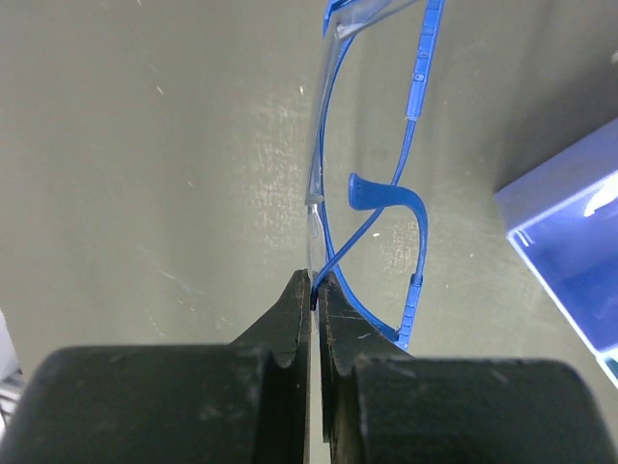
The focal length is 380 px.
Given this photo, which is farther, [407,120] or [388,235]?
[388,235]

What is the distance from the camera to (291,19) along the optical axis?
0.225 metres

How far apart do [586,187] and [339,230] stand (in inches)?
5.87

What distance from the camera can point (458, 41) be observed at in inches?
8.08

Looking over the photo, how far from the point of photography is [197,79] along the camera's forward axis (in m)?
0.256

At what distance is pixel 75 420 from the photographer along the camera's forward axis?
30 millimetres

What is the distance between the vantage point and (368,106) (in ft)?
0.757

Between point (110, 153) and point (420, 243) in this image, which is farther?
point (110, 153)

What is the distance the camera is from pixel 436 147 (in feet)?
0.748

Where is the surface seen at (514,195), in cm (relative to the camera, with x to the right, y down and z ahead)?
(10.6, -2.0, 19.9)

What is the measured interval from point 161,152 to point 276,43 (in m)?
0.120

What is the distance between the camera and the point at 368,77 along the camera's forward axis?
8.85 inches

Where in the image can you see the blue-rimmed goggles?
(372, 191)

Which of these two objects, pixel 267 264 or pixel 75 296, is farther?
pixel 75 296

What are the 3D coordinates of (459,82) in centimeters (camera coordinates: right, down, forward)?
(8.2, -8.5, 21.2)

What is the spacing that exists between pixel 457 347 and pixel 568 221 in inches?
4.50

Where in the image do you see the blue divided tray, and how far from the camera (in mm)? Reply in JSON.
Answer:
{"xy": [565, 227], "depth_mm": 221}

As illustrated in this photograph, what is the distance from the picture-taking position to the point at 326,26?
0.221 meters

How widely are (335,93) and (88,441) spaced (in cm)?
23.0
